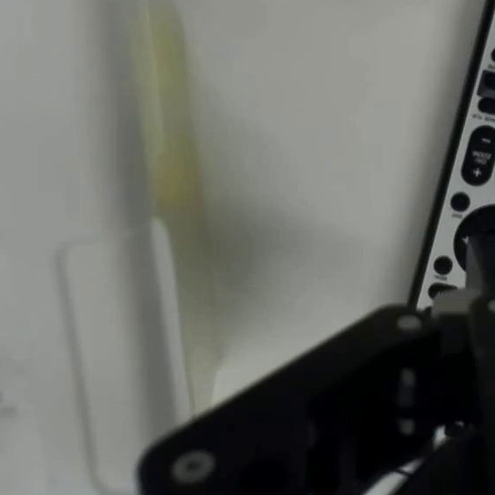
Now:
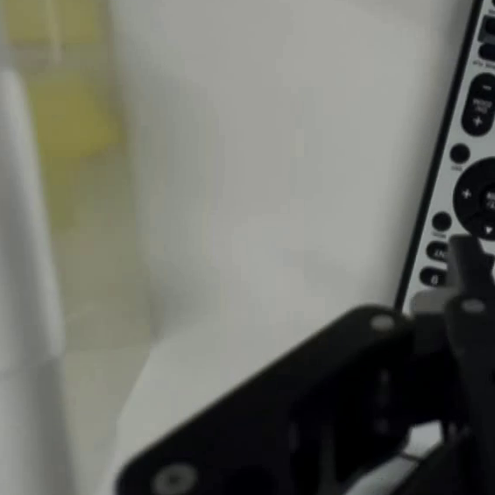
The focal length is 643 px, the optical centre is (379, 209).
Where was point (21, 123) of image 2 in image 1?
[165, 269]
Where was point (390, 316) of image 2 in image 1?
on the gripper
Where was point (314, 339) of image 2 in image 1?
on the gripper
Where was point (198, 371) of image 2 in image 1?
hidden
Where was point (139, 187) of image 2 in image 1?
[206, 225]
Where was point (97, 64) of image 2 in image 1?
[170, 110]
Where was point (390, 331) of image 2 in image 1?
on the gripper
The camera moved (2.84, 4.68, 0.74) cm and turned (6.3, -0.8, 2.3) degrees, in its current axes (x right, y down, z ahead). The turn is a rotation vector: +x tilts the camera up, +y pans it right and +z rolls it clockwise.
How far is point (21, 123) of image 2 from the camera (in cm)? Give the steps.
Match in image 1: (165, 269)
Lens distortion: small
Without the rotation = (165, 269) rotated by (-6.3, 0.8, -2.3) degrees = (175, 349)
Shift in y = 349 - 123 = 226 px
Pixels from centre = 349 - 209 = 140 px
Depth = (focal length · move down - pixels from centre · move ahead) / shift = (643 · 4.68 - 140 · 0.74) / 226 = (3009.24 - 103.6) / 226 = 2905.64 / 226 = 12.9 cm
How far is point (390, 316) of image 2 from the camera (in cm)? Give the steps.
Match in image 1: it moves with the camera, so can't triangulate
Depth by eye ≈ 12.1 cm
